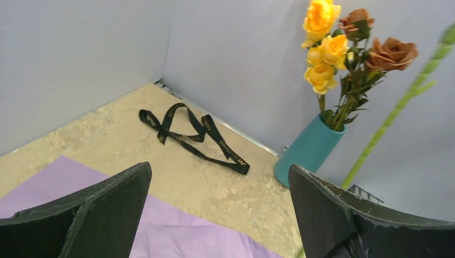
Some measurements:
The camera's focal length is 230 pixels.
The gripper's remaining advance to be level with the vase at [310, 149] is 25.0cm.
The horizontal offset in the image from the tool tip to the vase at [310, 149] is 19.6cm to the right.
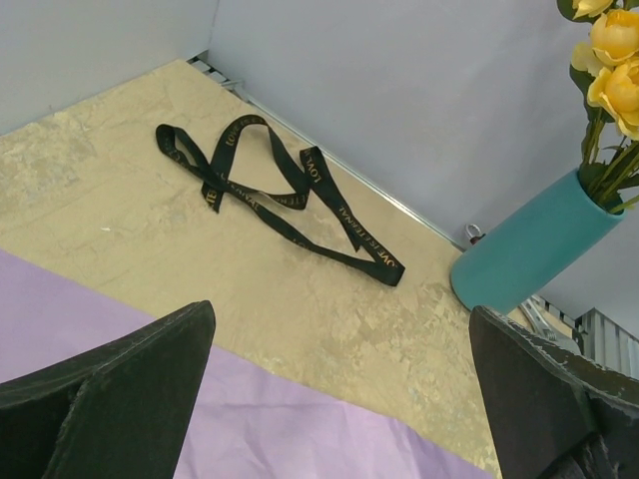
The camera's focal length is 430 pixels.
The gripper's remaining advance to be level with the vase is 23.5cm.
The horizontal offset in the image from the tool tip to the vase is 20.3cm to the right.
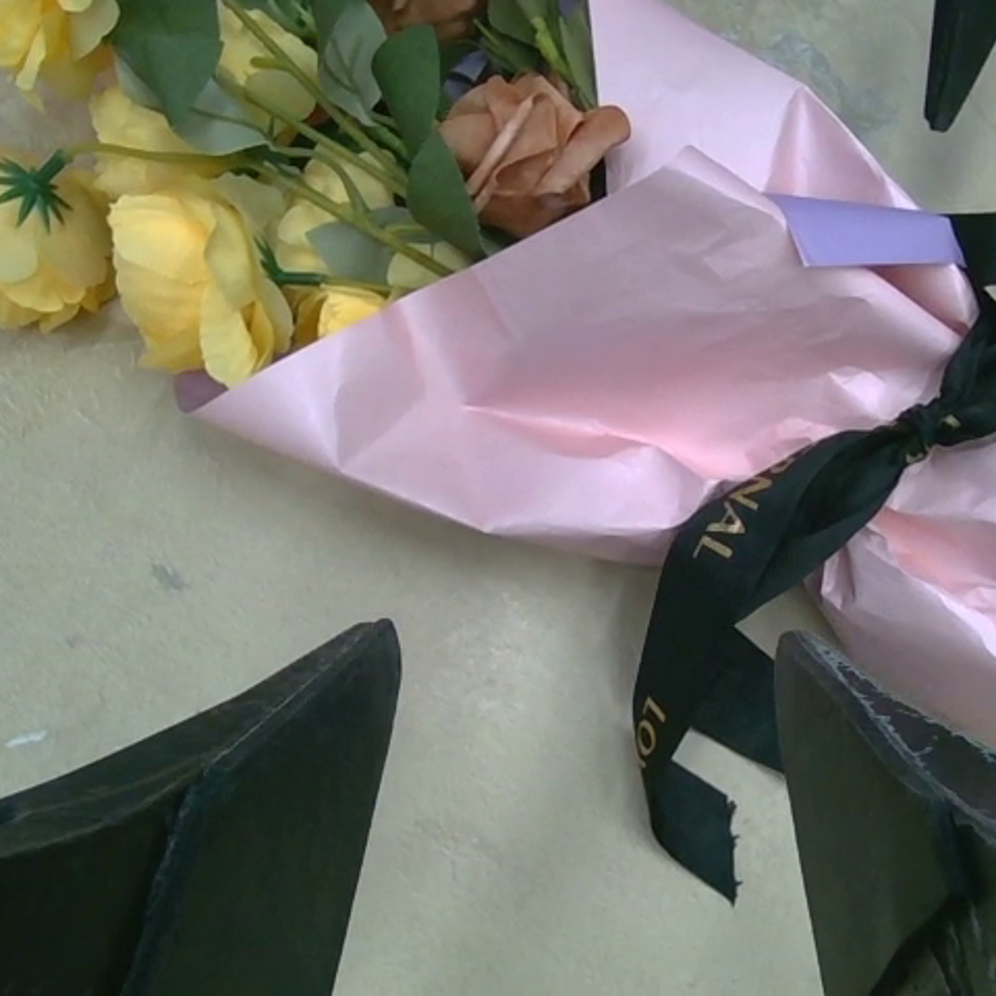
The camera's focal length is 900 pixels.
The gripper's remaining advance to be level with the black ribbon is 6.2cm.
The horizontal offset in the image from the tool tip to the black ribbon is 4.0cm to the right.
